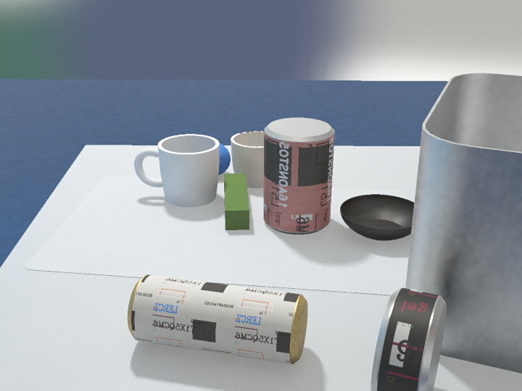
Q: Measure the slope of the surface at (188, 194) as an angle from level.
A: around 83 deg
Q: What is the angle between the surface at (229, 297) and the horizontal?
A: around 16 deg
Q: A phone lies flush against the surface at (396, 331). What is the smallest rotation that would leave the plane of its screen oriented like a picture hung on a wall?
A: around 50 deg
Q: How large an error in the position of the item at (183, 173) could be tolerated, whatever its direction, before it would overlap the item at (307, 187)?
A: around 0.07m
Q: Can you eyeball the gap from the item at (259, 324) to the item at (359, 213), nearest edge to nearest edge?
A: around 0.17m
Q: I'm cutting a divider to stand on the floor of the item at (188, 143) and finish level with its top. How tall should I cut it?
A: around 0.06m
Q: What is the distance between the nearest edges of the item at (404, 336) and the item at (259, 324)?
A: around 0.06m
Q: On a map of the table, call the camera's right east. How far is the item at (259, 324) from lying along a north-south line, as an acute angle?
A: around 77 deg
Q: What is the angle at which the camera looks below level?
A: around 23 deg
